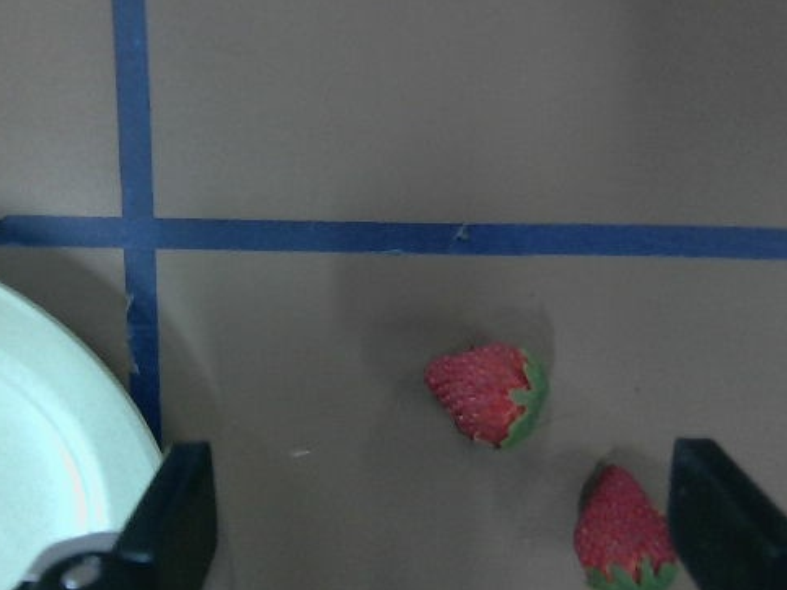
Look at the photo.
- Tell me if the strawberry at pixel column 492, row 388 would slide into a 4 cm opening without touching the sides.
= yep
